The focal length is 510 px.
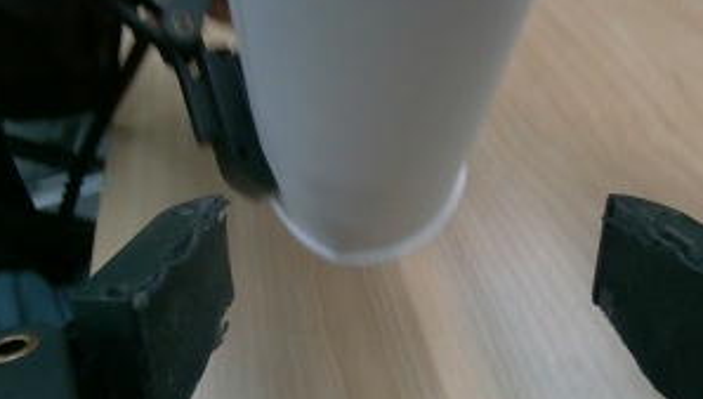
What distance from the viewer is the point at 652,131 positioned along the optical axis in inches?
10.68

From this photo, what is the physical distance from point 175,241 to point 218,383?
0.162 metres

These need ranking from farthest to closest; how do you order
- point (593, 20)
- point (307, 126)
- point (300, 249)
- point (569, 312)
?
point (593, 20), point (300, 249), point (569, 312), point (307, 126)

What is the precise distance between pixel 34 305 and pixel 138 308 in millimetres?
284

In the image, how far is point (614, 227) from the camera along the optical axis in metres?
0.087

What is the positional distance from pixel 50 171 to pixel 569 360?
4.425 feet

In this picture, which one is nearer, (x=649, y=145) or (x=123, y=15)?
(x=123, y=15)

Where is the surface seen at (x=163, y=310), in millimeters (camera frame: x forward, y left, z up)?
(71, 25, -15)

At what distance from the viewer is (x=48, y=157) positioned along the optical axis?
1236 millimetres

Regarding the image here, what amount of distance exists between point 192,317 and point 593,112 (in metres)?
0.274

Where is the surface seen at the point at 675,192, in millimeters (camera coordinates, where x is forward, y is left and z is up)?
(243, -159, 3)

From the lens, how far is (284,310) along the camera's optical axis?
239 millimetres

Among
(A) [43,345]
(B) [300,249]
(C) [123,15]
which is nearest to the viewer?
(A) [43,345]

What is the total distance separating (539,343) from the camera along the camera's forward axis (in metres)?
0.207

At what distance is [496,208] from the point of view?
25.5 cm

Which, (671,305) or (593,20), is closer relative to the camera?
(671,305)

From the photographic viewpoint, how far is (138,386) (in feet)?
0.220

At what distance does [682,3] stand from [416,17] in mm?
360

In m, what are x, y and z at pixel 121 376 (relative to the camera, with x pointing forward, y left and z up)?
(0.067, 0.030, -0.023)

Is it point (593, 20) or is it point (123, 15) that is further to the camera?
point (593, 20)

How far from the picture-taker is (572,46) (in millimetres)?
331

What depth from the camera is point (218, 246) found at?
0.296 feet

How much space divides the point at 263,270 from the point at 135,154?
139 mm
